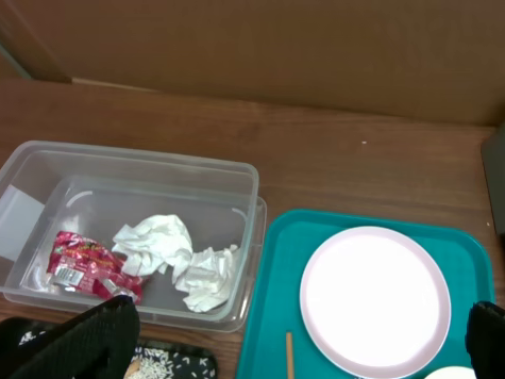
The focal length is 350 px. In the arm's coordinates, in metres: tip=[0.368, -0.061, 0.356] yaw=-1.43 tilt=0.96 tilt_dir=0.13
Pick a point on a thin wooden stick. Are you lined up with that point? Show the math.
Thin wooden stick: at (289, 336)
Spot straight below the gripper: (293, 367)
Offset right in the picture ≈ -0.006 m
Offset up in the picture ≈ 0.033 m
Picture right, in the arm's axes = (cos(yaw), sin(yaw)) = (cos(-1.43), sin(-1.43)) = (0.140, -0.990)
Picture up, in the arm's axes = (-sin(yaw), cos(yaw)) = (0.990, 0.140)
Move = offset right · picture right + offset up · picture up = -0.006 · (0.140, -0.990) + 0.033 · (0.990, 0.140) = (0.032, 0.011) m
New position = tip + move = (0.368, -0.061) + (0.032, 0.011) = (0.400, -0.050) m
Length of the move = √(0.032² + 0.011²) = 0.034 m
Lined up (within 0.02 m)? 0.034 ≥ 0.02, so no
